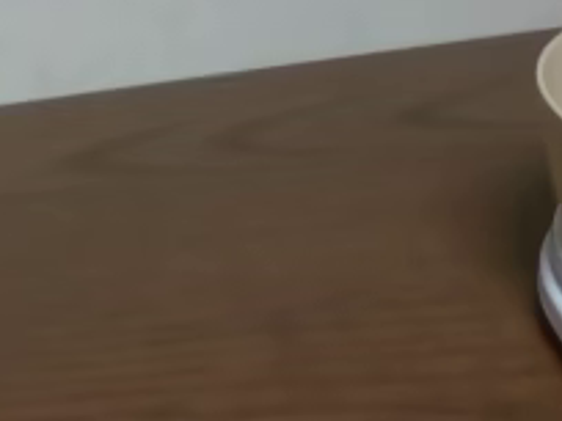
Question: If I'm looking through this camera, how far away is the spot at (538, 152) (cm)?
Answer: Close to 49.2cm.

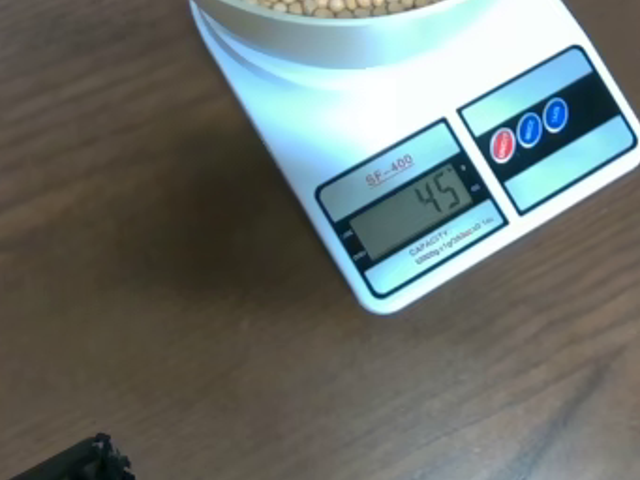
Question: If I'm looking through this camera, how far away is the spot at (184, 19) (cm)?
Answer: Close to 31.6cm.

